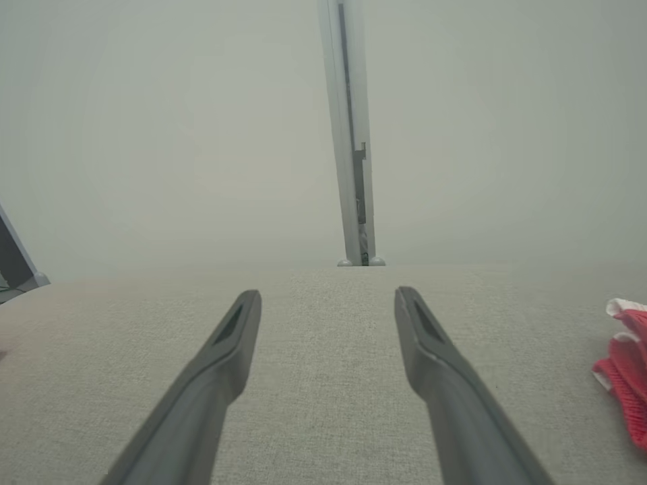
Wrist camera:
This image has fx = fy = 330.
camera to the spot at pixel (389, 382) distance pls
=> Approx. 0.265 metres.
camera to the spot at pixel (473, 74) distance pls
=> Approx. 0.607 metres.
camera to the spot at pixel (542, 19) distance pls
=> Approx. 0.555 metres.
camera to the spot at pixel (52, 318) distance pls
=> Approx. 0.451 metres.
camera to the spot at pixel (228, 91) distance pls
=> Approx. 0.693 metres.
